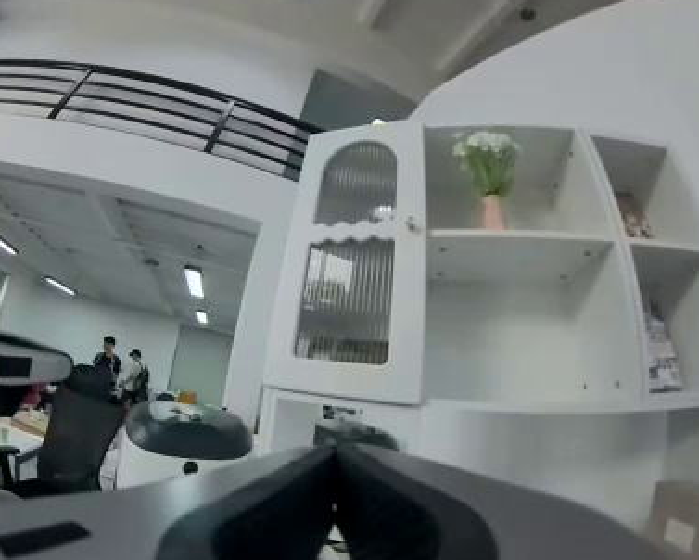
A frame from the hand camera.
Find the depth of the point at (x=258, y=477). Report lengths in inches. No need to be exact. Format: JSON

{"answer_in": 3}

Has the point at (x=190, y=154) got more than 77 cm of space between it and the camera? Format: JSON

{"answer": true}

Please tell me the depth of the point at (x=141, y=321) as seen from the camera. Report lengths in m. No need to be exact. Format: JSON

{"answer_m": 4.96}

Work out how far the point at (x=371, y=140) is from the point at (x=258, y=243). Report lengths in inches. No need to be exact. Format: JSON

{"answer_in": 58}

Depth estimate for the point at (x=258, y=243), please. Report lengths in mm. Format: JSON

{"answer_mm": 1945}

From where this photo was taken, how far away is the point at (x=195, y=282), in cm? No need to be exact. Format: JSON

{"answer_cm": 312}

